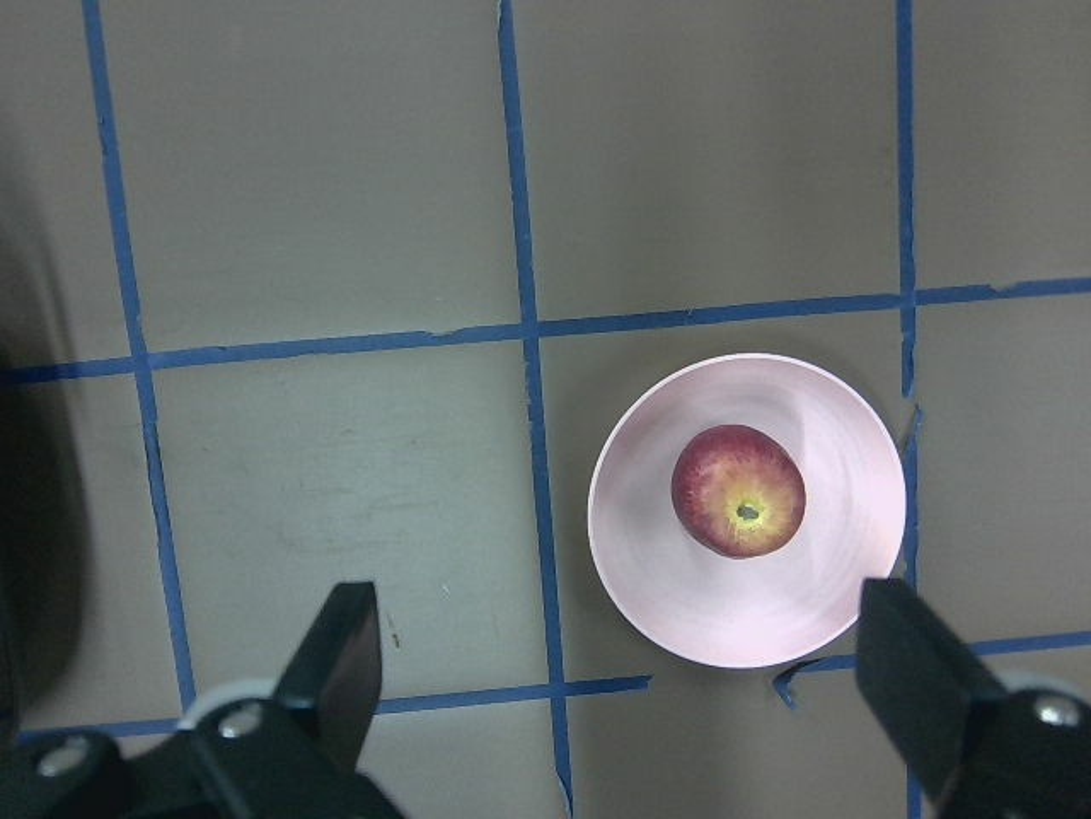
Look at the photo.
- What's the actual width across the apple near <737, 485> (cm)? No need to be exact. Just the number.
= 7
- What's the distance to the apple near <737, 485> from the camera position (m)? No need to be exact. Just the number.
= 0.43
